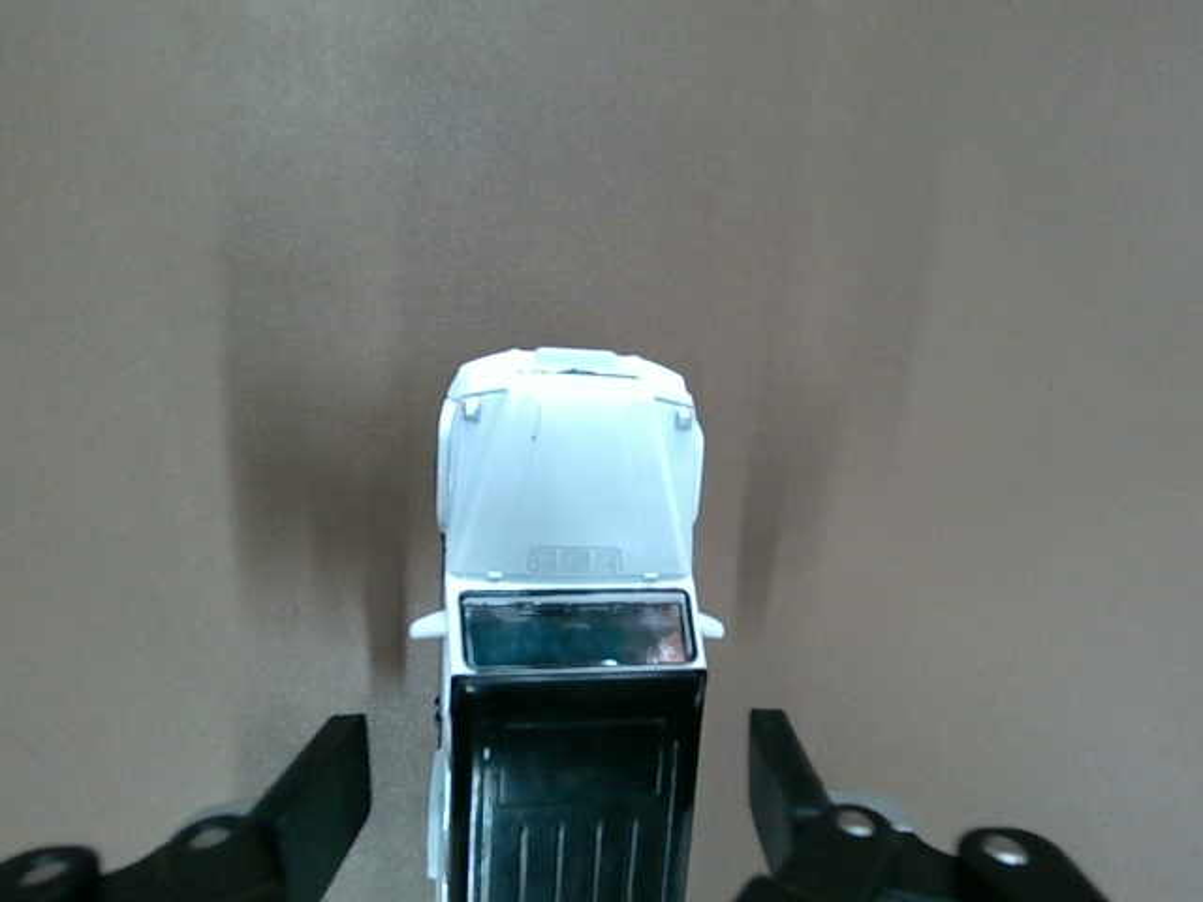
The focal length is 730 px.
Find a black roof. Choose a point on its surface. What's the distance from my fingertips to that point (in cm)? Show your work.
Where the fingertips would meet: pixel (561, 734), depth ≈ 16.4 cm
Black roof: pixel (574, 780), depth ≈ 11.4 cm
Ahead = object depth - fingertip depth = 11.4 - 16.4 = -5.0 cm
Right of the fingertips ≈ 0.5 cm
Down from the fingertips ≈ -1.2 cm
Distance = sqrt(ahead^2 + right^2 + down^2) = sqrt((-5.0)^2 + 0.5^2 + (-1.2)^2) = 5.2 cm
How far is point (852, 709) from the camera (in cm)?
18.3
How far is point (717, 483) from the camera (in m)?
0.165
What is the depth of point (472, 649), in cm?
11.2
